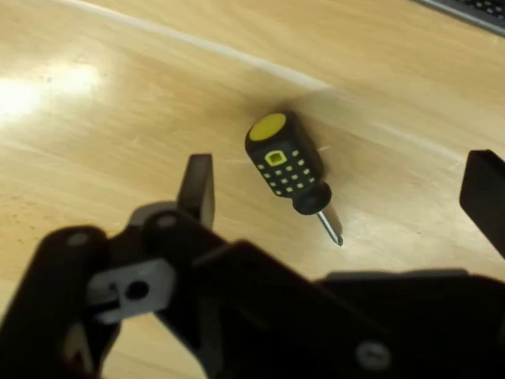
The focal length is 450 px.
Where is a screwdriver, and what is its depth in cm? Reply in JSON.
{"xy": [278, 144], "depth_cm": 22.4}
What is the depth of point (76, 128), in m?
0.265
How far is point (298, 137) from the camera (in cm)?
22.7
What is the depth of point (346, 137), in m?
0.253
